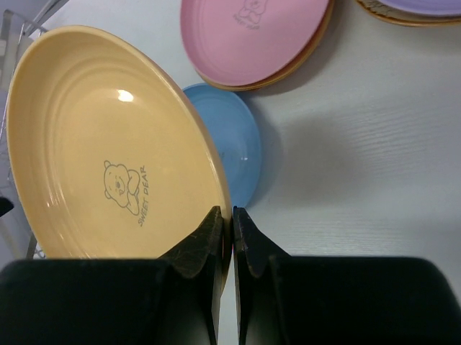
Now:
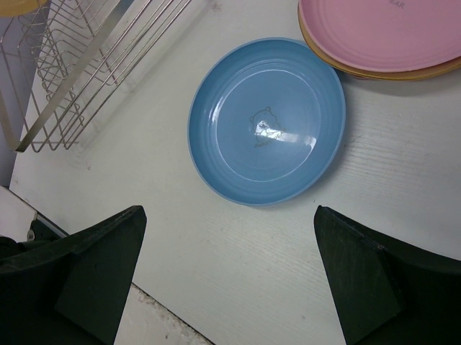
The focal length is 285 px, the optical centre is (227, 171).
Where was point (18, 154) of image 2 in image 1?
hidden
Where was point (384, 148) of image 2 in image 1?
[299, 134]
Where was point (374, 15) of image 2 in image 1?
[243, 42]
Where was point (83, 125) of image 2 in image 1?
hidden
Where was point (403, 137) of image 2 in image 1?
[308, 120]
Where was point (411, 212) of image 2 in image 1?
[342, 175]
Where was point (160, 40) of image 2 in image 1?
hidden
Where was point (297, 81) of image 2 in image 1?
[216, 113]
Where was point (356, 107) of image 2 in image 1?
[265, 113]
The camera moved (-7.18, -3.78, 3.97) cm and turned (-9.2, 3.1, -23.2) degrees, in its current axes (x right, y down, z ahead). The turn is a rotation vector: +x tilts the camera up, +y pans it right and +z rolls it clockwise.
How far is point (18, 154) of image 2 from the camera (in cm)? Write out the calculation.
In image 1: hidden, so can't triangulate
Depth by eye ~ 66.6 cm
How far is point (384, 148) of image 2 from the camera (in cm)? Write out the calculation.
In image 1: (299, 134)
Lens distortion: small
Corrected for the turn = (299, 134) rotated by (9.2, -3.1, 23.2) degrees = (303, 117)
Disparity in x = 303 - 384 = -81 px
Pixels from centre = 303 - 227 = 76 px
Depth = (focal length * move right - pixels from centre * move ahead) / disparity = (285 * (-7.18) - 76 * 3.97) / (-81) = (-2046.3 - 301.72) / (-81) = -2348.02 / (-81) = 29.0 cm
